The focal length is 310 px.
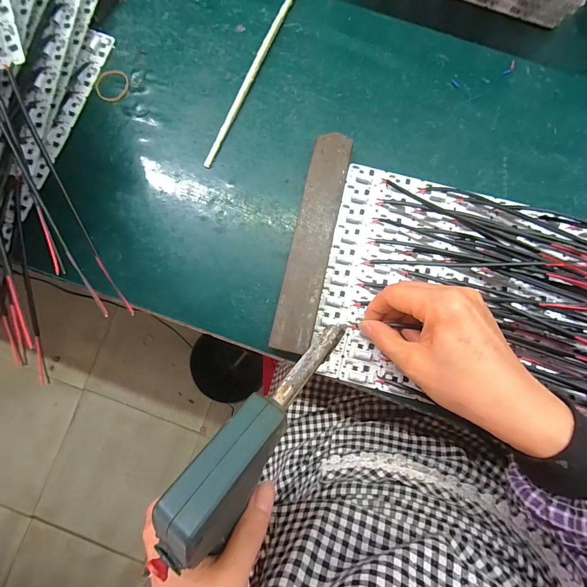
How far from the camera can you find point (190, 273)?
287 millimetres

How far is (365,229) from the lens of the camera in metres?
0.287

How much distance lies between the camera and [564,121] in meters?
0.301

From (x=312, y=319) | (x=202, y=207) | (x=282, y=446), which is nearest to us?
(x=312, y=319)

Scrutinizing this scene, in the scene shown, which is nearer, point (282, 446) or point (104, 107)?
point (104, 107)

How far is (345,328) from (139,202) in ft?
0.750

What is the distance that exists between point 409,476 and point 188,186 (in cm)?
35.4

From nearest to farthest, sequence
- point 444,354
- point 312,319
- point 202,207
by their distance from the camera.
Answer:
point 444,354 → point 312,319 → point 202,207

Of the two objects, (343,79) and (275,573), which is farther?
(343,79)

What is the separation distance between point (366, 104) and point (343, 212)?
11.6 cm

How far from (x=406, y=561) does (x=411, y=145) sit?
0.340 meters

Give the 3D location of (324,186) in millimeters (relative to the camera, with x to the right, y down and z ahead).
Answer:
(28, -97, 279)

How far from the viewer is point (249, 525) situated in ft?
0.644

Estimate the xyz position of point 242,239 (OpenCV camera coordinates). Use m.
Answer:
(-0.048, -0.051, 0.290)

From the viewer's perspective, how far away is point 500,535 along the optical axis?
0.876 feet

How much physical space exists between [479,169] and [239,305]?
264mm

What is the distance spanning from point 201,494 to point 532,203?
35.9 centimetres

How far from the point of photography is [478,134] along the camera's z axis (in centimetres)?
30.1

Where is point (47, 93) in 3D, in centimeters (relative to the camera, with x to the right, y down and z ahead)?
(-22.2, -18.0, 27.7)

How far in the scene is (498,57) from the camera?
0.308 meters

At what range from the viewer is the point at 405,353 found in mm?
221

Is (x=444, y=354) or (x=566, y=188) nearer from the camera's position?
(x=444, y=354)

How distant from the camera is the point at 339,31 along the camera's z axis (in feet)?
1.019
